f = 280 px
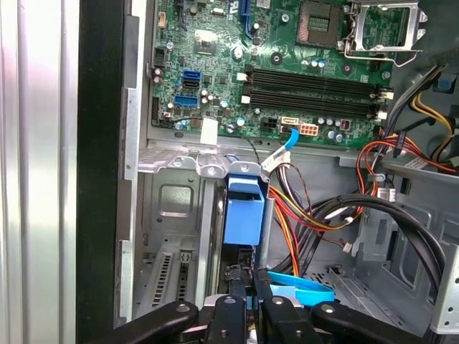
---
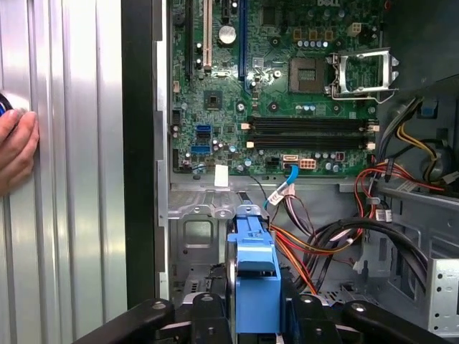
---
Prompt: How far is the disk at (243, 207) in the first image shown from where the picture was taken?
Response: ~165 millimetres

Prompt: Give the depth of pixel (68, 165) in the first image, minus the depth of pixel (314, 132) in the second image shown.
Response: -200 millimetres

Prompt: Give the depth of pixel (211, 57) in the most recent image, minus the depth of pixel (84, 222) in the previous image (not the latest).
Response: 185 millimetres

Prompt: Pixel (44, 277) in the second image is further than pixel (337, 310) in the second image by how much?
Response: ~246 millimetres

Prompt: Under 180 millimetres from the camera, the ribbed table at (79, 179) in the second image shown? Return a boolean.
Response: False

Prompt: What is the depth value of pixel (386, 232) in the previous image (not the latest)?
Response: ~288 millimetres

